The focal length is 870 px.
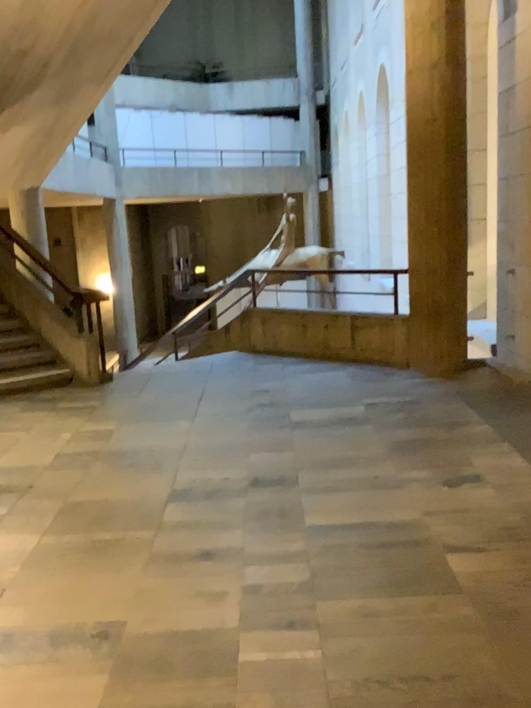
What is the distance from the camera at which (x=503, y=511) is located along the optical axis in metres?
4.28

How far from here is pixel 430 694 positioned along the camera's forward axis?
2.73m

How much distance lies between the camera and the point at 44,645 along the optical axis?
3.16m

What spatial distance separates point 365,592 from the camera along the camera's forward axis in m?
3.48

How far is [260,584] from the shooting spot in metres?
3.61

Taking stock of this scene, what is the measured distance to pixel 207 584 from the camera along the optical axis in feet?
11.9

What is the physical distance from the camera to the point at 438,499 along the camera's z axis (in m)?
4.49

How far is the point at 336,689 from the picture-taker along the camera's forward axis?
2.79 meters

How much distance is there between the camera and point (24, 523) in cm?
444
